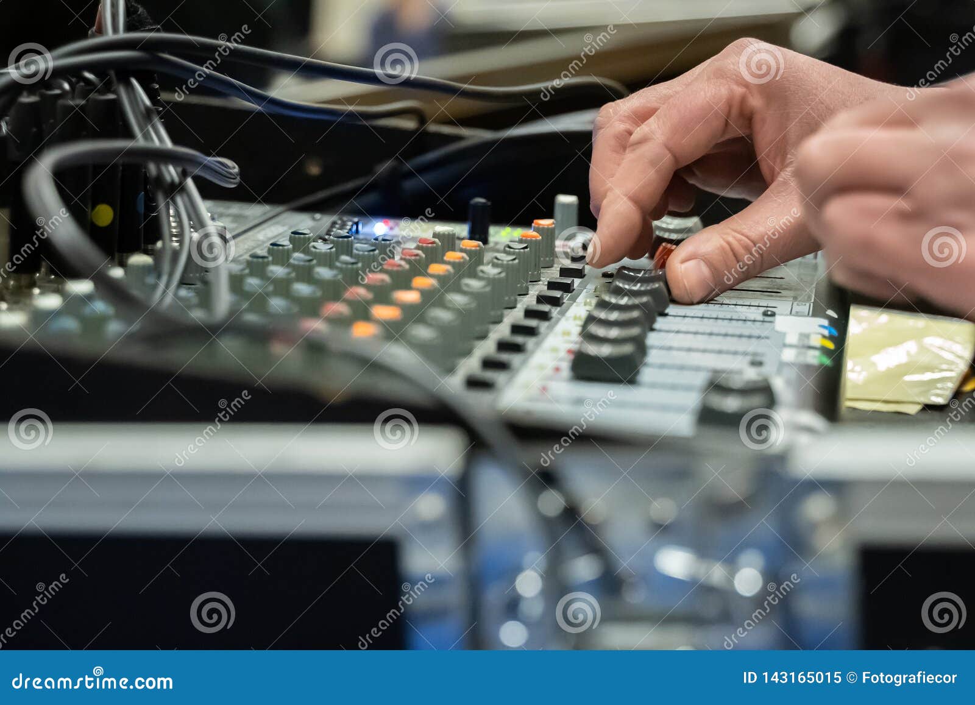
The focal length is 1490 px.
The audio mixing console at x=557, y=318 — depth (cm)? Number only.
Answer: 72.4
